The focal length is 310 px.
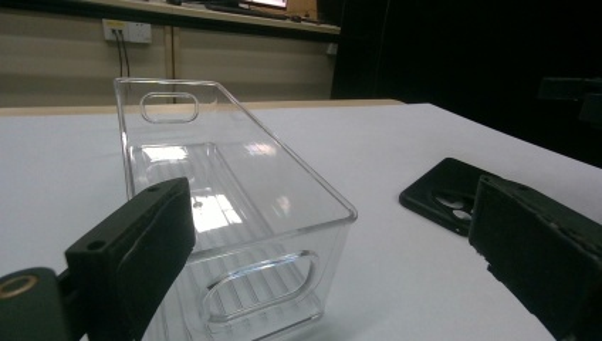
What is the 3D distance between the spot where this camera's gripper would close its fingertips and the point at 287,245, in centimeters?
4.0

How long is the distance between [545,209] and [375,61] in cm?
163.8

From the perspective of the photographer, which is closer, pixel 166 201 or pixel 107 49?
pixel 166 201

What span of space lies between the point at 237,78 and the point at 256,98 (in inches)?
6.80

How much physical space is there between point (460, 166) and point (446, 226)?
145 mm

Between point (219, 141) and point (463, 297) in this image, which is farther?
point (219, 141)

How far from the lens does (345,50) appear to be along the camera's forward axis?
1.483 m

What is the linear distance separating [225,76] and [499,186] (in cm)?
169.0

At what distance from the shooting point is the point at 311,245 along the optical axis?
14.6 centimetres

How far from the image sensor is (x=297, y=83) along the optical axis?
6.302 feet

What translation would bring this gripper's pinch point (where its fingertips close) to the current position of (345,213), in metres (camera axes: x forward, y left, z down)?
(0.046, -0.013, 0.015)

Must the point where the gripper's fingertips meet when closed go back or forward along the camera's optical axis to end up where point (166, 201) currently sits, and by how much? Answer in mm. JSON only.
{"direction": "back", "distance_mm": 35}

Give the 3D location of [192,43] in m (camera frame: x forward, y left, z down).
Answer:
(1.453, 0.517, -0.601)

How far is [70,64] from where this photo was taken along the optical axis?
1212 mm

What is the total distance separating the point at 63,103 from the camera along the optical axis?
1.261 meters

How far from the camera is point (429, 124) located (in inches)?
23.09

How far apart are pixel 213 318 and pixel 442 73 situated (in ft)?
4.342

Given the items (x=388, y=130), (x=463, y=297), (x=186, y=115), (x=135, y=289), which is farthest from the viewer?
(x=388, y=130)

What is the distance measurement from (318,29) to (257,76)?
0.474 meters

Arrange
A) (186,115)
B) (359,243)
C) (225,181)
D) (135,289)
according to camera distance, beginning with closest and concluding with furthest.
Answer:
(135,289), (359,243), (225,181), (186,115)

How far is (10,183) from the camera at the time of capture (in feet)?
0.840

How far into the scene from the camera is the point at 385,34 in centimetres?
151.1

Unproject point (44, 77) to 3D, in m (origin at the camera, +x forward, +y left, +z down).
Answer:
(1.188, 0.999, -0.361)

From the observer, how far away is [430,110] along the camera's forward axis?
0.681m

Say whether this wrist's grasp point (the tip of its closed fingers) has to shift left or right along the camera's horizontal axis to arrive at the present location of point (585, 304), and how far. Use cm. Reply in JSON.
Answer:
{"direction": "right", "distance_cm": 4.5}

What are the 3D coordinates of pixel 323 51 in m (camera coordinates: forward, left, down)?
(1.913, -0.133, -0.736)

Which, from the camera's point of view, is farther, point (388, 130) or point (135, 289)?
point (388, 130)
